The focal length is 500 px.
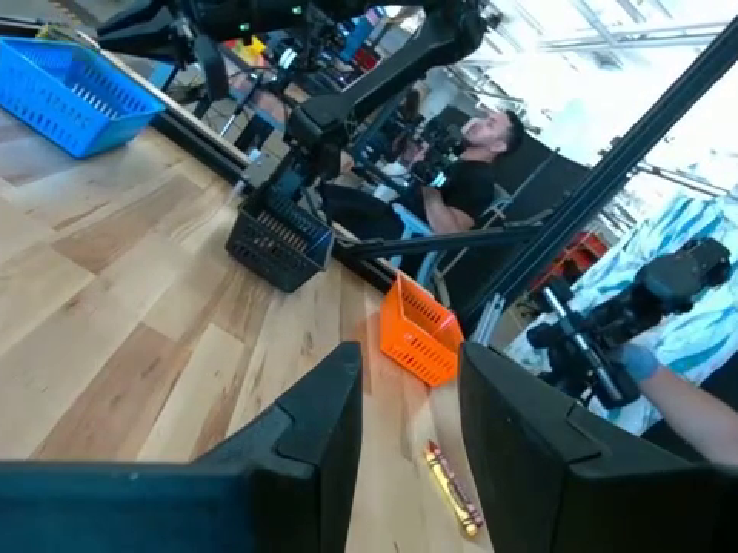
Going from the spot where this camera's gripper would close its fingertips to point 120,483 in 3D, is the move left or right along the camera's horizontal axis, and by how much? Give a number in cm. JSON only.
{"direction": "left", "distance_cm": 2.8}

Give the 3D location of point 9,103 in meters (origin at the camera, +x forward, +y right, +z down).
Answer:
(0.450, -0.326, -0.157)

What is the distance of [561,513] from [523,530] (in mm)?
13

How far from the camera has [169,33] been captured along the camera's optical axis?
0.488 metres

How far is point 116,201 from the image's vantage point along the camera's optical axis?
47.1 centimetres

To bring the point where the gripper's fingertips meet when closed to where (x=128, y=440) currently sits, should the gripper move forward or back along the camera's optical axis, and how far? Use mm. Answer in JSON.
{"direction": "forward", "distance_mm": 171}

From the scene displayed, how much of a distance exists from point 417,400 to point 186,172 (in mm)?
407

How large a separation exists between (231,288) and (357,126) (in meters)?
0.344

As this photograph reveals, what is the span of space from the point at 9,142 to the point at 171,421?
30.4cm

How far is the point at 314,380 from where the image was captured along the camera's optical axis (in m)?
0.082

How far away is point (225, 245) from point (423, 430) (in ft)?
0.953

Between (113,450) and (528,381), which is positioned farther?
(113,450)

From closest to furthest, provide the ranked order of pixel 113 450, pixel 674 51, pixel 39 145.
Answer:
pixel 113 450 → pixel 39 145 → pixel 674 51

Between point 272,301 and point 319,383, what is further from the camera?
point 272,301

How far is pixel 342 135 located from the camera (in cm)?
70.1

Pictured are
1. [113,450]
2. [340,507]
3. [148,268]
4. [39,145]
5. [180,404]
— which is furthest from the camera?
[39,145]

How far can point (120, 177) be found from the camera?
0.511m

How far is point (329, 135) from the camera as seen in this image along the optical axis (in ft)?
2.249

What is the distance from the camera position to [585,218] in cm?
73.5

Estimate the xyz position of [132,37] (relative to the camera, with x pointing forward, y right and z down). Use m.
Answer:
(0.483, -0.230, -0.233)

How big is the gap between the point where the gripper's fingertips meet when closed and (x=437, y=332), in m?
0.616

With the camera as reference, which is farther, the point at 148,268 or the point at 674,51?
the point at 674,51

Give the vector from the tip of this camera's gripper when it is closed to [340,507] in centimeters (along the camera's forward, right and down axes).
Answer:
(-3.8, -1.5, 1.4)

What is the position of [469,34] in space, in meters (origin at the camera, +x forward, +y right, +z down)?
(0.714, 0.145, -0.348)

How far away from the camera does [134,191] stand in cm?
51.1

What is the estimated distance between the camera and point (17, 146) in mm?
430

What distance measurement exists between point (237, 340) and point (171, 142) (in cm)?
38.8
